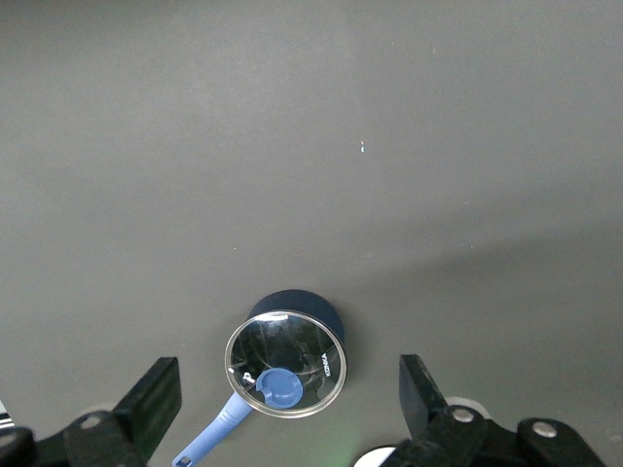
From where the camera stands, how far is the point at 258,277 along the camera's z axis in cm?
58.5

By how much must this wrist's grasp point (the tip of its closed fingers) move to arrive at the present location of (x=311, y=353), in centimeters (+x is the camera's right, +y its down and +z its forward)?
(0.7, 9.9, 35.7)

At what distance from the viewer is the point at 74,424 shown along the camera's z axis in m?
0.105

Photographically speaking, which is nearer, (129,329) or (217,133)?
(217,133)

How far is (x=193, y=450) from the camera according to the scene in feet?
1.871

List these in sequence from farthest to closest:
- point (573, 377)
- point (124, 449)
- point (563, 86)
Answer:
1. point (573, 377)
2. point (563, 86)
3. point (124, 449)

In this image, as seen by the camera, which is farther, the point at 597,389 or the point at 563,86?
the point at 597,389

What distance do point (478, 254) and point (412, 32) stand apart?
31.4cm

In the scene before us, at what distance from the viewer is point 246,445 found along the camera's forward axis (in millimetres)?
675

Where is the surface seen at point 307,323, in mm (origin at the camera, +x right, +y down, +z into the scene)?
(-10, 117, 511)

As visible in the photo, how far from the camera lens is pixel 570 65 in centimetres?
46.9

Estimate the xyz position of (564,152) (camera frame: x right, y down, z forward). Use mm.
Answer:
(332, -113, 497)

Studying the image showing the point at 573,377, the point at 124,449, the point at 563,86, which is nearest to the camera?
the point at 124,449

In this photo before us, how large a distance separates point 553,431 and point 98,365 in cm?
73.5

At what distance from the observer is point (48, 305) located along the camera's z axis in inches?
24.87

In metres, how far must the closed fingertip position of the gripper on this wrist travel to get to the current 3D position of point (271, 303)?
0.394

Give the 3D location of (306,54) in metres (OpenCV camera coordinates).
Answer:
(-0.011, -0.239, 0.492)

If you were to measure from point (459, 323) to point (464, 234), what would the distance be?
14.1 centimetres

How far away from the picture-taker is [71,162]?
560mm

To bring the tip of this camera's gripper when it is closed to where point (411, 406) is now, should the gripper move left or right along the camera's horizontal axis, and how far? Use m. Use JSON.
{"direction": "right", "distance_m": 0.045}

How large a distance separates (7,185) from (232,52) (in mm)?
410

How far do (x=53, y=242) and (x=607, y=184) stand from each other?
2.702 ft

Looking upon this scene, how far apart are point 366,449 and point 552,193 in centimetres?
51.2

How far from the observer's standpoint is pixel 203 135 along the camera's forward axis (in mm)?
532

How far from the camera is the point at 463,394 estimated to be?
1.996ft

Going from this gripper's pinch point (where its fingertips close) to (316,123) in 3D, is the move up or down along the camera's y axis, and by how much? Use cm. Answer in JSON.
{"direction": "up", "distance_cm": 21.8}

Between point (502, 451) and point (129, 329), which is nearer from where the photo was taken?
point (502, 451)
